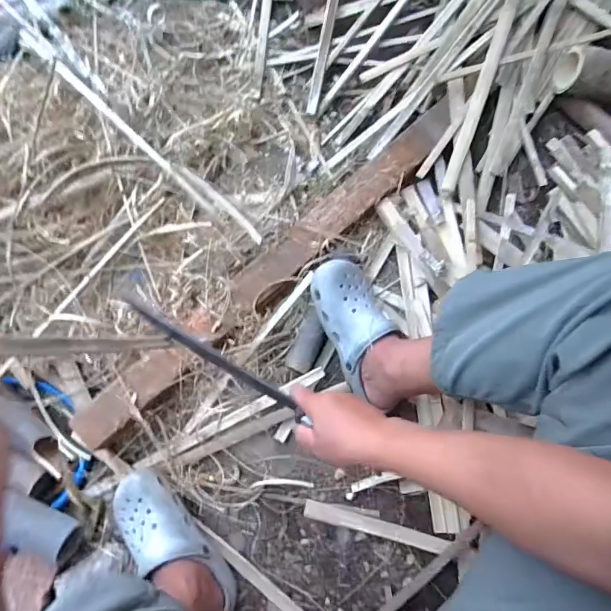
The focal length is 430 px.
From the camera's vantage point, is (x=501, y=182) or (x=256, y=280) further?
(x=501, y=182)

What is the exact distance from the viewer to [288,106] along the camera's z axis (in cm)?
86.7

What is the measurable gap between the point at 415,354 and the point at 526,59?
61.2 centimetres

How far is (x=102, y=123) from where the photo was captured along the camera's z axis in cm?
78.1

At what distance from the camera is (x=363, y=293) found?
2.385 ft

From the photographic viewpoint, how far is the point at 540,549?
30.5 cm

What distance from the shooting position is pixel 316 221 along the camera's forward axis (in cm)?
77.4

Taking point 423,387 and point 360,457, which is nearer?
point 360,457

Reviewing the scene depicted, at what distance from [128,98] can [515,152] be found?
2.464 feet

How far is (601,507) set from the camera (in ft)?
0.866

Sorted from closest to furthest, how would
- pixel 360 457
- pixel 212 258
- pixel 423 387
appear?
pixel 360 457, pixel 423 387, pixel 212 258

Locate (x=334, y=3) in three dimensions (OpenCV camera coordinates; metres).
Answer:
(0.059, -0.611, 0.875)

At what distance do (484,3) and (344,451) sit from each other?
85.2cm

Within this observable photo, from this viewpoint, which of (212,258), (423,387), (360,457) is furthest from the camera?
(212,258)

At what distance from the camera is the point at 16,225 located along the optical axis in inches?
29.01

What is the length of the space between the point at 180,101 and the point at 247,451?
686 mm

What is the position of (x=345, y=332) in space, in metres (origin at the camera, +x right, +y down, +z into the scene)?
(0.065, 0.045, 0.693)

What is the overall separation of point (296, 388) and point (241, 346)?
0.238m

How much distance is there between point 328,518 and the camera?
73.4 cm

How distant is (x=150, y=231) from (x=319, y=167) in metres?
0.341

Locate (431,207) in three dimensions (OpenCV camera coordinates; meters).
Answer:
(0.232, -0.180, 0.791)

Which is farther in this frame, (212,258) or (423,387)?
(212,258)

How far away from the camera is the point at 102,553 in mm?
728
